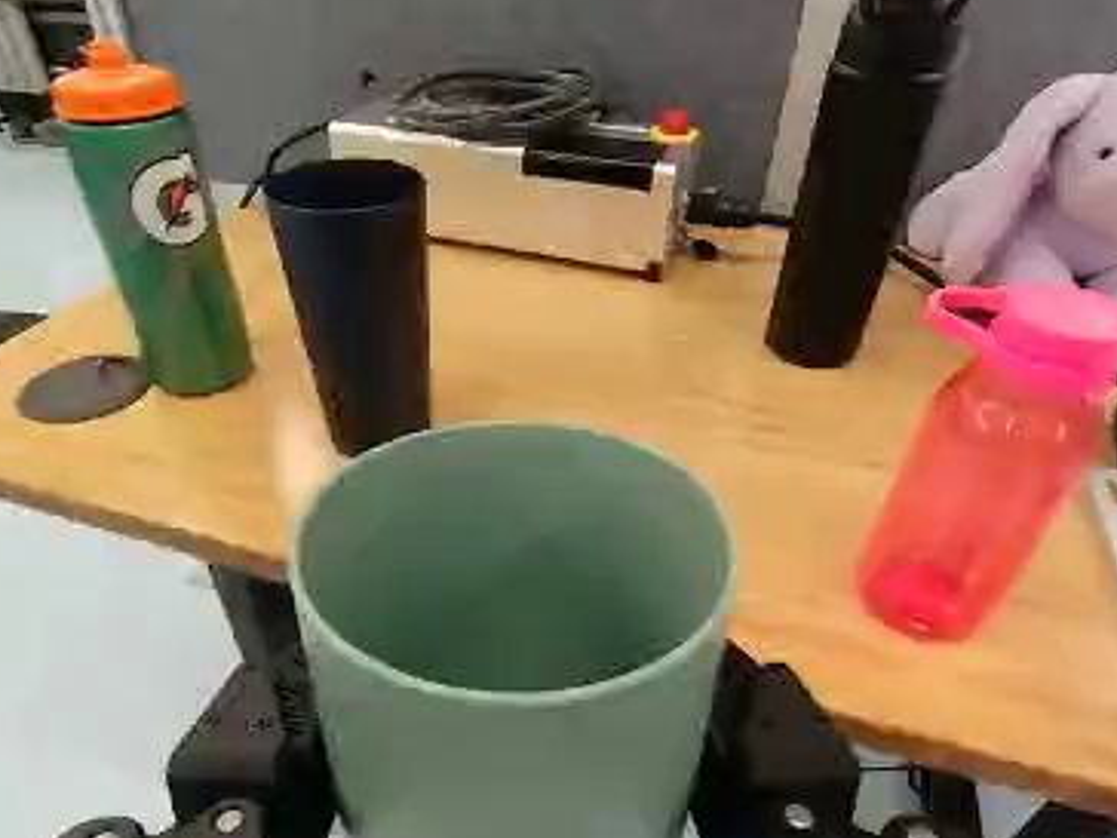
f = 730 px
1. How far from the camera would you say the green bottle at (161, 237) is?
approximately 43.7 centimetres
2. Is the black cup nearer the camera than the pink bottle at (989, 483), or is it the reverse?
the pink bottle
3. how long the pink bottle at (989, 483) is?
approximately 16.8 centimetres
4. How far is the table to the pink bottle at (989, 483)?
approximately 12.6 centimetres
